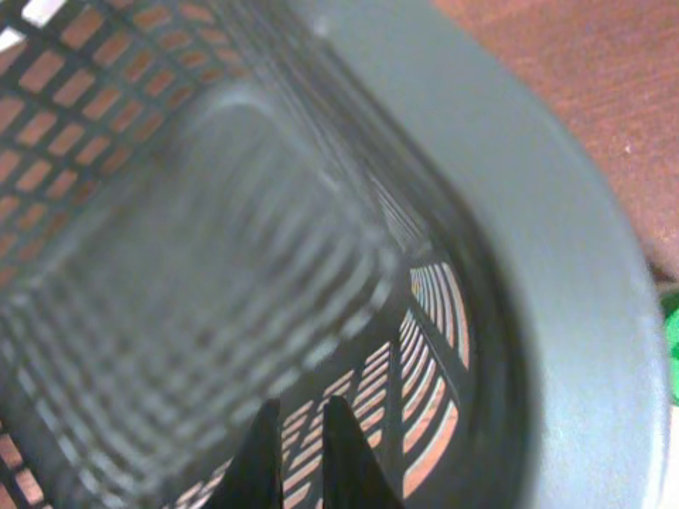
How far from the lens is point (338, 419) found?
0.270ft

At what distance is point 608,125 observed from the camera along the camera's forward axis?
1.054 ft

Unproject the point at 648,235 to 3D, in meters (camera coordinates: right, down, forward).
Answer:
(0.205, -0.013, 0.317)

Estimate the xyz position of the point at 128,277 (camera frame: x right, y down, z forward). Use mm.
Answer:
(-178, 20, 375)

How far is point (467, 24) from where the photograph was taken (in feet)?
1.11

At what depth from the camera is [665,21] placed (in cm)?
31.5

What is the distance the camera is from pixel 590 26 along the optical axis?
324 millimetres

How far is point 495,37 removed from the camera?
336 millimetres

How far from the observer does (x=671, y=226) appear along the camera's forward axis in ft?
1.03

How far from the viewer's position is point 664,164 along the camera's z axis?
0.32 meters

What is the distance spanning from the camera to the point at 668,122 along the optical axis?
0.31 metres
